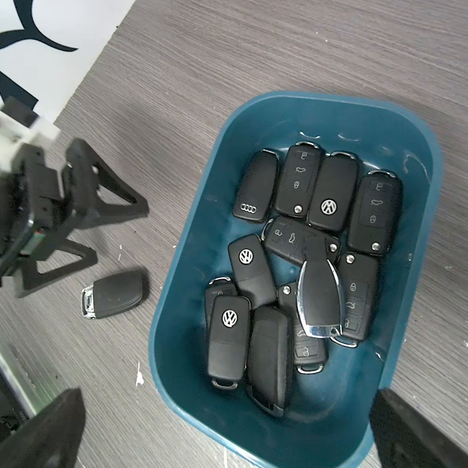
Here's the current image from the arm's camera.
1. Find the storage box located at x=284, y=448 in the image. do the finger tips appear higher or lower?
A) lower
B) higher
B
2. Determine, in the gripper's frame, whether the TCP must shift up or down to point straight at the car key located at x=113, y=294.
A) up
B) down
B
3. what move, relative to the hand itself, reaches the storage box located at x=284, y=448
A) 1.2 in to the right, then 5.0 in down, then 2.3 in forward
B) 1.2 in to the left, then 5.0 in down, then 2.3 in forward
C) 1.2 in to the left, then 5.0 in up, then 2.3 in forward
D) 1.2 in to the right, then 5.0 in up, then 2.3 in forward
A
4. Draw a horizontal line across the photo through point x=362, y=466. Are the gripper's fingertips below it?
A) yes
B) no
B
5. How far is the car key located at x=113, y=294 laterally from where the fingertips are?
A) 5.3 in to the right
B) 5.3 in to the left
B
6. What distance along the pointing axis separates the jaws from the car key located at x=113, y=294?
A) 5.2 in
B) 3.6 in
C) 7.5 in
C
